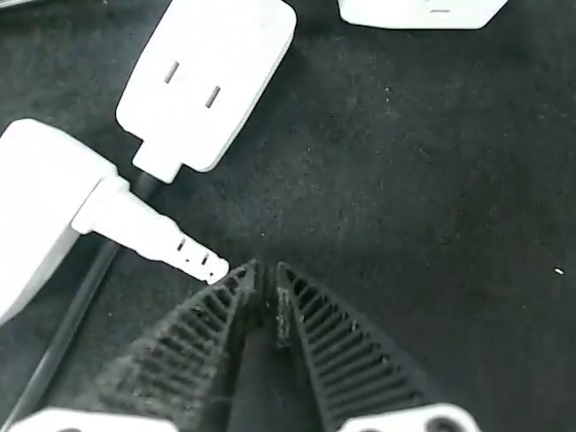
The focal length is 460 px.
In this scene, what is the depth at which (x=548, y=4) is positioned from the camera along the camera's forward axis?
153 mm

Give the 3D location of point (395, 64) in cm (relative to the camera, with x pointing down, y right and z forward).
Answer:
(-4.8, 3.4, 14.6)

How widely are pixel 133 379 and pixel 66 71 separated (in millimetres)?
91

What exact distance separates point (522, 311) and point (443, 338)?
2.7cm

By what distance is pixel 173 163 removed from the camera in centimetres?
12.1

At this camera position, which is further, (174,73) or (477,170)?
(477,170)

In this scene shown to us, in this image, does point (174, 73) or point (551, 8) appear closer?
point (174, 73)

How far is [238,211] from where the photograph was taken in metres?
0.137

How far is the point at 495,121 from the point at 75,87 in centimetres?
12.8

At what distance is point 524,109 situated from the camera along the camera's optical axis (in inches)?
5.88

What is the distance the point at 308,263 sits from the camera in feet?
0.455

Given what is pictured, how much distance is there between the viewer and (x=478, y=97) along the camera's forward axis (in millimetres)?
148

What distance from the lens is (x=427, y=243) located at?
143 mm

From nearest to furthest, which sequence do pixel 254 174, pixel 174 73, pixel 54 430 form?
pixel 54 430, pixel 174 73, pixel 254 174

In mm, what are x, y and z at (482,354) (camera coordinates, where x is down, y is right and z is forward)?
(43, 59, 143)

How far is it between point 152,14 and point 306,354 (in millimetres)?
106

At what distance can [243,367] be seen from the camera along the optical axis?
5.19 inches

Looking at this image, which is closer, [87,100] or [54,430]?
[54,430]

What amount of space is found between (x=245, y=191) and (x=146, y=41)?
5.2 cm

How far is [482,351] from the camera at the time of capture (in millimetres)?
143

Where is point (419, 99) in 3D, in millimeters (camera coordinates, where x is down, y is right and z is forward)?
(-37, 41, 146)

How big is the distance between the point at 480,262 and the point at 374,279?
34mm

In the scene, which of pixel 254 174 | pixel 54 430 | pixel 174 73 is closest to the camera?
pixel 54 430
